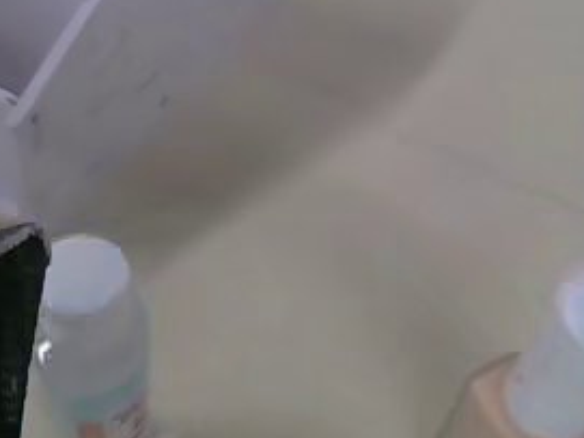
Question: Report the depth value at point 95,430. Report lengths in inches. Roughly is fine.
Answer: 9in

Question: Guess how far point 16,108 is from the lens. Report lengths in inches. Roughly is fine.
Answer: 10in

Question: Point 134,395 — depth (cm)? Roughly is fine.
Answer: 22cm

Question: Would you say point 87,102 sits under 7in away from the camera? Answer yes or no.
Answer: No

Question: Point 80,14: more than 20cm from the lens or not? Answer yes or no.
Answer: Yes

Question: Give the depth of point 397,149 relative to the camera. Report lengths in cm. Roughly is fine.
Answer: 37cm

